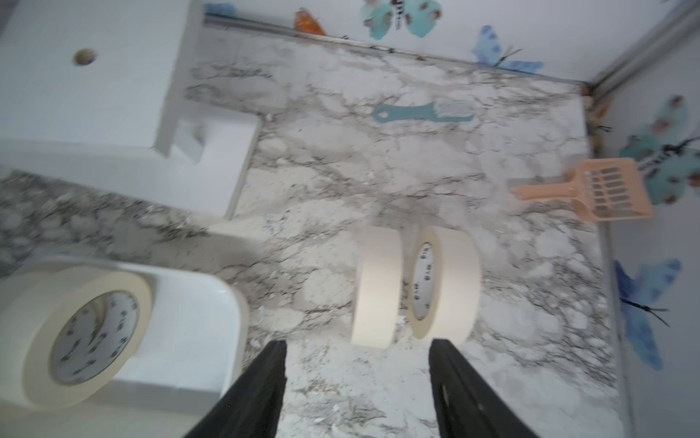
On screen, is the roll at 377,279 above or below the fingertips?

Above.

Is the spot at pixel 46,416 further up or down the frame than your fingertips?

Down.

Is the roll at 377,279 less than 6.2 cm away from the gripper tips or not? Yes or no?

No.

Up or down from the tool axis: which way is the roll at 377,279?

Down.

